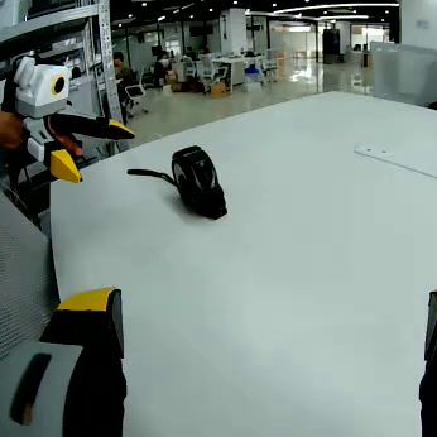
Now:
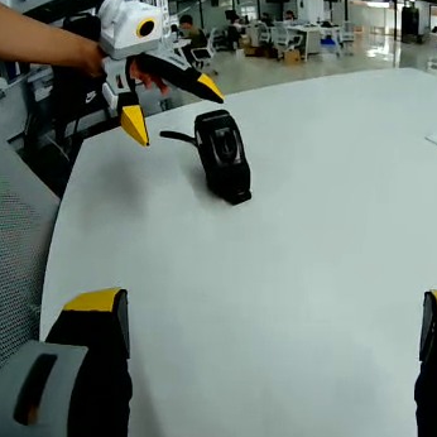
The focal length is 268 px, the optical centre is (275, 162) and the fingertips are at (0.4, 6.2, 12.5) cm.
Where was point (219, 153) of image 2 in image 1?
[200, 180]
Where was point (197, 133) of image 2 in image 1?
[177, 166]
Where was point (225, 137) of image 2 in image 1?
[204, 166]
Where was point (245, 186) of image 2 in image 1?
[222, 204]
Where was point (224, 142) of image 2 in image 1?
[204, 170]
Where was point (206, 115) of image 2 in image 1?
[184, 151]
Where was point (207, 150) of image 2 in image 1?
[189, 179]
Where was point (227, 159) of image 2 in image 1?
[206, 184]
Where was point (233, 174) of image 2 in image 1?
[211, 196]
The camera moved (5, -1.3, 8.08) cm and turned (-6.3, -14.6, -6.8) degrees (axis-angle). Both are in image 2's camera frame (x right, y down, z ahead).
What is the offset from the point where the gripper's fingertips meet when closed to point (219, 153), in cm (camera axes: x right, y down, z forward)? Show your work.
Match in image 1: (200, 180)
Lens distortion: small
With the camera's turn undone = (200, 180) rotated by (6.3, 14.6, 6.8) degrees = (270, 146)
Parallax in x = 270 - 219 = 51 px
Pixels from centre = 270 - 275 = -5 px
Depth = (focal length · move right - pixels from centre · move ahead) / parallax = (268 · 5 - (-5) · 8.08) / 51 = (1340 - (-40.4)) / 51 = 1380.4 / 51 = 27.1 cm
Right of the camera ≈ -5.8 cm
Down from the camera ≈ -1.0 cm
From the fingertips = (right, down, depth) - fingertips = (-5.8, -1.0, 27.1) - (0.4, 6.2, 12.5) = (-6.2, -7.2, 14.6) cm
Would the fingertips close on that exact spot? no
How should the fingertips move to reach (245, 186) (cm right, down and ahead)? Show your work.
Match in image 1: (222, 204)
Lens distortion: small
With the camera's turn undone = (222, 204) rotated by (6.3, 14.6, 6.8) degrees = (288, 171)
Parallax in x = 288 - 245 = 43 px
Pixels from centre = 288 - 275 = 13 px
Depth = (focal length · move right - pixels from centre · move ahead) / parallax = (268 · 5 - 13 · 8.08) / 43 = (1340 - 105.04) / 43 = 1234.96 / 43 = 28.7 cm
Right of the camera = (x - centre x) · depth / focal length = (245 - 275) · 28.7 / 268 = -3.2 cm
Down from the camera = (y - centre y) · depth / focal length = (186 - 162) · 28.7 / 268 = 2.6 cm
From the fingertips = (right, down, depth) - fingertips = (-3.2, 2.6, 28.7) - (0.4, 6.2, 12.5) = (-3.6, -3.6, 16.2) cm
Would the fingertips close on that exact spot? no
